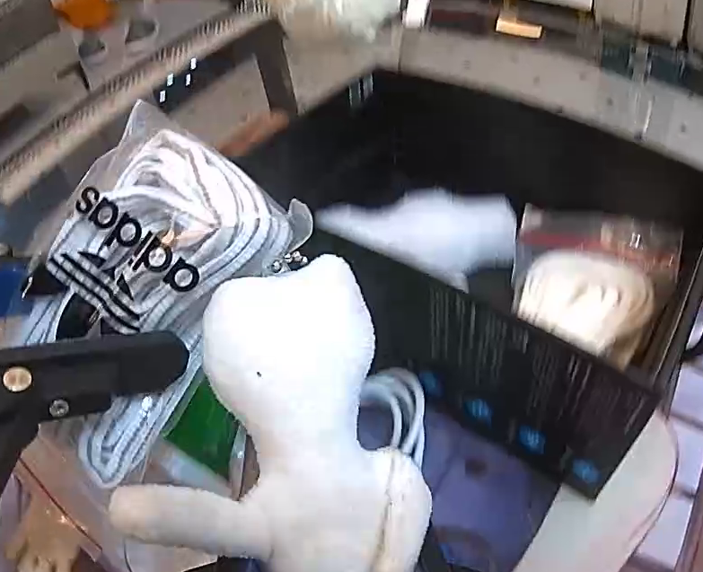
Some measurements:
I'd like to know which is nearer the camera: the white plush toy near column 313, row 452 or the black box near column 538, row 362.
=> white plush toy
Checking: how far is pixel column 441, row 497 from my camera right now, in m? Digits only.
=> 0.172
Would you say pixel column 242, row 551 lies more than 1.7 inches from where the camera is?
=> Yes.
